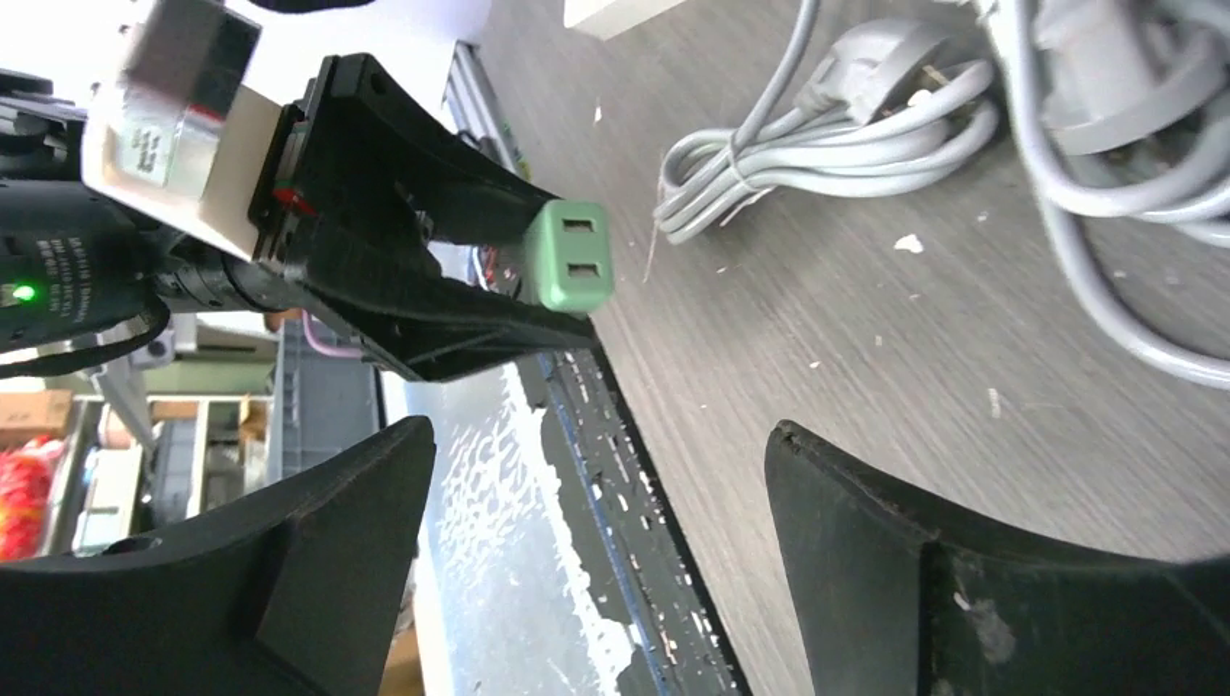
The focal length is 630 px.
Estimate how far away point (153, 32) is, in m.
0.15
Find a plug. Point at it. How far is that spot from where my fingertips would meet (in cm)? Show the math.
Where the fingertips would meet: at (594, 432), depth ~ 14.9 cm
Plug: at (882, 51), depth ~ 19.2 cm
Ahead = object depth - fingertip depth = 19.2 - 14.9 = 4.3 cm
Right of the fingertips ~ 8.8 cm
Down from the fingertips ~ -11.2 cm
Distance = sqrt(ahead**2 + right**2 + down**2) = sqrt(4.3**2 + 8.8**2 + (-11.2)**2) = 14.9 cm
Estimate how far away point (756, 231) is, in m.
0.30
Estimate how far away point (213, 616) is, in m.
0.07
